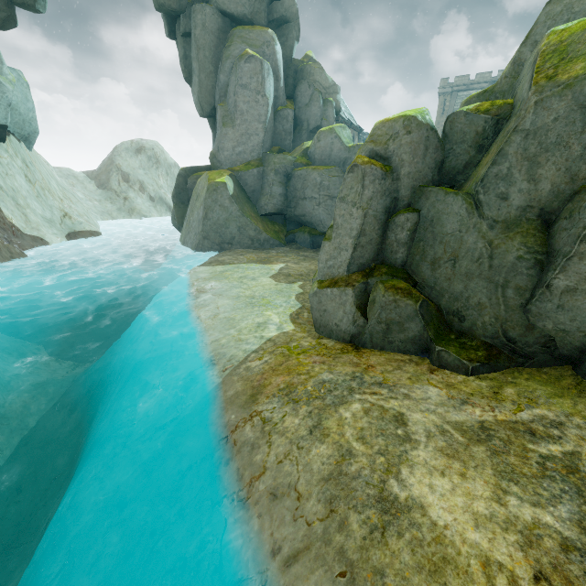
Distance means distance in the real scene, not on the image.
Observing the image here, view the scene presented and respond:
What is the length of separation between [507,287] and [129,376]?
1046 cm

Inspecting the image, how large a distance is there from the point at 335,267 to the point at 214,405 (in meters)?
4.71

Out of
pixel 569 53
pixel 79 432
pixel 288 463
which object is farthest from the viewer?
pixel 79 432

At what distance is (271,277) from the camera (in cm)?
1490

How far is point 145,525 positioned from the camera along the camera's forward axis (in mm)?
5027

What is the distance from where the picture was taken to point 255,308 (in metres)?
10.9

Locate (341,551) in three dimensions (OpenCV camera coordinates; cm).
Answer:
(57, 300, 339)

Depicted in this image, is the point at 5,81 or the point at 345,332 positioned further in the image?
the point at 5,81

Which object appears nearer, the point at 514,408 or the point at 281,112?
the point at 514,408

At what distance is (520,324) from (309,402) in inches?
171

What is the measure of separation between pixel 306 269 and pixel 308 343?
358 inches

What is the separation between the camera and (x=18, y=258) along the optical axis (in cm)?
1867

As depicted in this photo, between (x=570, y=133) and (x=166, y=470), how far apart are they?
377 inches

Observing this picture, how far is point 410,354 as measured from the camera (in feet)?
22.8

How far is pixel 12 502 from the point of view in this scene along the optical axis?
10.4 metres

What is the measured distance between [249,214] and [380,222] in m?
16.3

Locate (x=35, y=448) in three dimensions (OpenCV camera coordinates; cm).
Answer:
(-1018, 613, 1157)

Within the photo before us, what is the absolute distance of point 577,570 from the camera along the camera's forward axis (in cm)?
280

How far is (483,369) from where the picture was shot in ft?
18.8

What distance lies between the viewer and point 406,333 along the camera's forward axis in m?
6.81

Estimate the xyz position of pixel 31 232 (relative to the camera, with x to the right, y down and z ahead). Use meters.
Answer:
(-20.59, -4.80, 23.08)

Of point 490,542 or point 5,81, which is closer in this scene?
point 490,542

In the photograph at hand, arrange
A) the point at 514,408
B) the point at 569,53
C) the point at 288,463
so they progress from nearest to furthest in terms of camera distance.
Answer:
the point at 288,463 → the point at 514,408 → the point at 569,53
